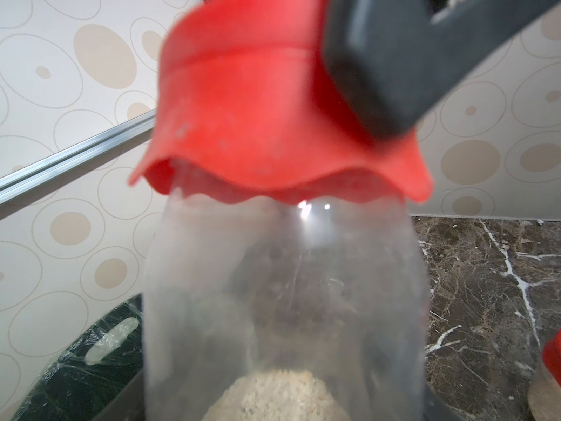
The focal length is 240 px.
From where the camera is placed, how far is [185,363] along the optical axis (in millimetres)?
90

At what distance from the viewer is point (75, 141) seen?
0.431 metres

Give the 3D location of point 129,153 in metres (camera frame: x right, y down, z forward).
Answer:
(-0.327, -0.116, 0.504)

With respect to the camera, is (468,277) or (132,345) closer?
(132,345)

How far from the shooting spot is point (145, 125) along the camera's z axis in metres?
0.495

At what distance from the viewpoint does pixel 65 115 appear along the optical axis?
419mm

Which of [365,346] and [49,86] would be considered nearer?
[365,346]

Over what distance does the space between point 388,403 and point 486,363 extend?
407 mm

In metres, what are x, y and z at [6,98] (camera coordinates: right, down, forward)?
(-0.434, -0.167, 0.364)

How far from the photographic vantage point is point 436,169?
58.9cm

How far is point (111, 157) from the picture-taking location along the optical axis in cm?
47.7

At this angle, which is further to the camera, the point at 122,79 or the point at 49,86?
the point at 122,79

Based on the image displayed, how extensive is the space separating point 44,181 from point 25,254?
0.399 feet

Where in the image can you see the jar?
[281,292]

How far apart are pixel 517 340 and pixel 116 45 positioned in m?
0.848

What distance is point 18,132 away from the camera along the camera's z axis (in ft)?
1.232

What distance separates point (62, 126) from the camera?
41.7 cm

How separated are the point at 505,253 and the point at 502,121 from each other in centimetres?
24.5
